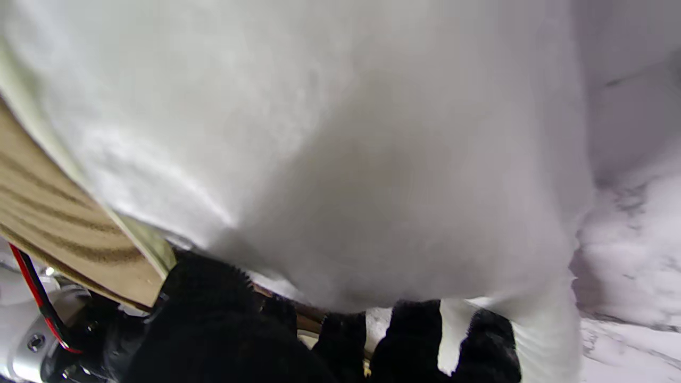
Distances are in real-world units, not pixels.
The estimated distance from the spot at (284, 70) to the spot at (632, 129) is 11.0 centimetres.
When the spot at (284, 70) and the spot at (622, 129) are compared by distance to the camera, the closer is the spot at (284, 70).
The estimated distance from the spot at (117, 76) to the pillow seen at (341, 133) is 5.8 centimetres.
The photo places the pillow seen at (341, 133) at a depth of 7.7 centimetres.
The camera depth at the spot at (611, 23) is 7.5 centimetres.
